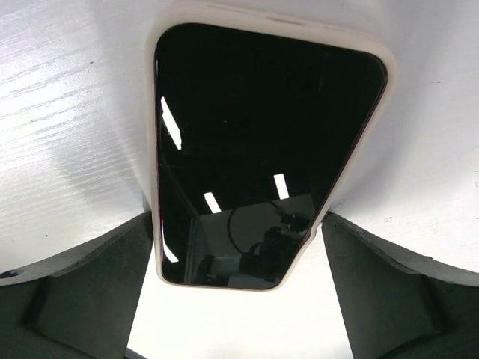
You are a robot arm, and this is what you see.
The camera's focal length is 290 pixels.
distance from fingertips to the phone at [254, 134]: 6 centimetres
